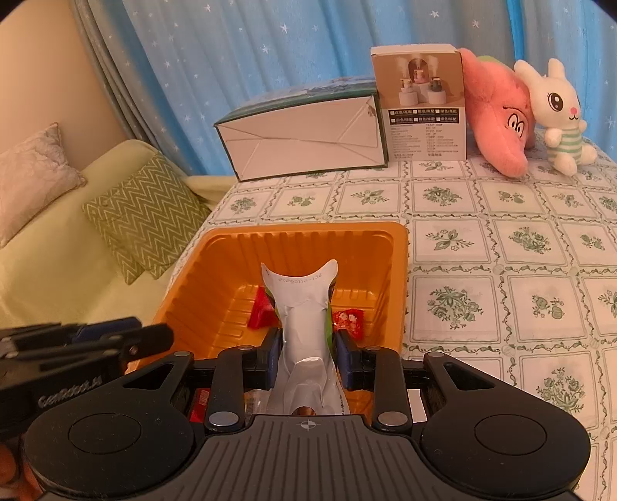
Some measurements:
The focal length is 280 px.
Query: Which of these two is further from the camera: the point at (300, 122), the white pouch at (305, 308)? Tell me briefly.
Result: The point at (300, 122) lies farther out.
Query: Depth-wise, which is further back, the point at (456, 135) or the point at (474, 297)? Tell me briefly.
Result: Farther: the point at (456, 135)
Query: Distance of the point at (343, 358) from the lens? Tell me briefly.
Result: The point at (343, 358) sits about 106 mm away.
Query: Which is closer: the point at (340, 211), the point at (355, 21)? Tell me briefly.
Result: I'd say the point at (340, 211).
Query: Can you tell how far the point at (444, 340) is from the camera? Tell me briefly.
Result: It's 226 mm away.
